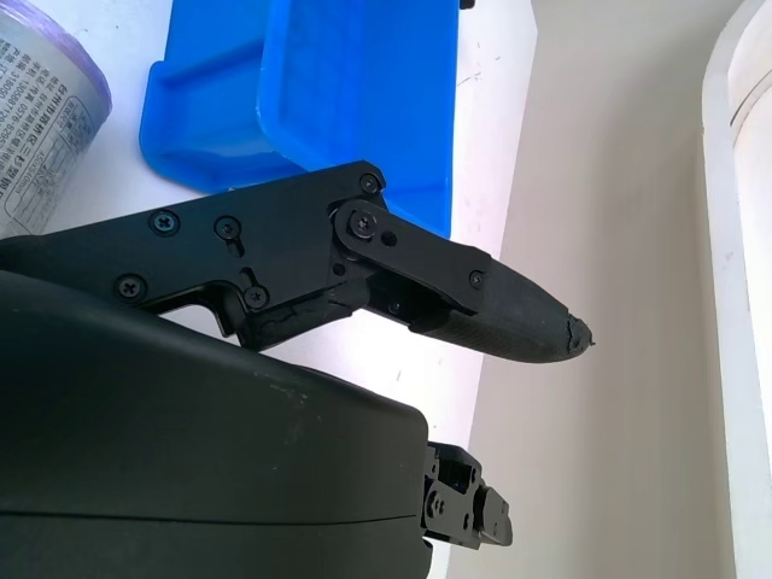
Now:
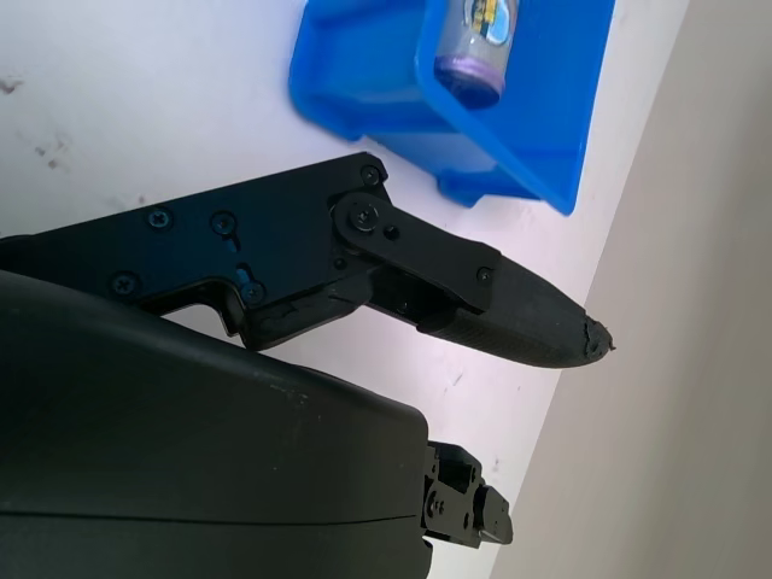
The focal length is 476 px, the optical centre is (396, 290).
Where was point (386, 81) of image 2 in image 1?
[234, 133]
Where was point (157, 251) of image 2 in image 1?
on the gripper
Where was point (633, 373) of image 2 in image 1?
[537, 393]
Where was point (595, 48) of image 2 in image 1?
[446, 98]
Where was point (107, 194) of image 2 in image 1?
out of view
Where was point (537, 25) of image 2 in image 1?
[393, 80]
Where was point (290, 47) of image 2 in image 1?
[137, 107]
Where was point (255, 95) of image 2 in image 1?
[101, 156]
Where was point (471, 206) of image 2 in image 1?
hidden
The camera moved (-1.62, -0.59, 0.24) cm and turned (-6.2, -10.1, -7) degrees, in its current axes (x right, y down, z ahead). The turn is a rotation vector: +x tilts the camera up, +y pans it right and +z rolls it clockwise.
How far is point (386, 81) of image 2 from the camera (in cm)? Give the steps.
Match in image 1: (234, 133)
Lens distortion: small
Without the rotation = (234, 133) rotated by (6.2, 10.1, 7) degrees = (341, 67)
Parallax in x = 341 - 386 = -45 px
Pixels from centre = 341 - 396 = -55 px
Depth = (focal length * move right - pixels from centre * move ahead) / parallax = (476 * (-1.62) - (-55) * 0.24) / (-45) = (-771.12 - (-13.2)) / (-45) = -757.92 / (-45) = 16.8 cm
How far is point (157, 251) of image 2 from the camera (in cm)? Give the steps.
Match in image 1: it moves with the camera, so can't triangulate
Depth by eye: about 6.9 cm
